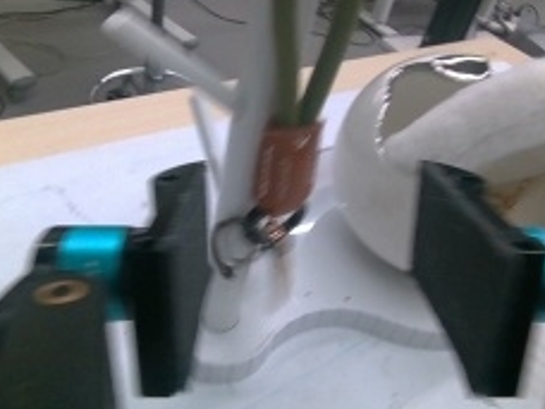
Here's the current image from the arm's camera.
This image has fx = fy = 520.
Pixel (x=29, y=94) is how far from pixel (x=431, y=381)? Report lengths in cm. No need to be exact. About 144cm apart.
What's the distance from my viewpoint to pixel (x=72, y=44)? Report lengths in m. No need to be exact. It's 1.67m away.
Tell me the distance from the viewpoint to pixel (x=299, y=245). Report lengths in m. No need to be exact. Around 0.30m.
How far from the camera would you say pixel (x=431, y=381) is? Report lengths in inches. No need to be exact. Its depth is about 11in.
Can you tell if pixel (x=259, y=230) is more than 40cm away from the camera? No
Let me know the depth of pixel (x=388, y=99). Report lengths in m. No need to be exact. It's roughly 0.27m from the lens.
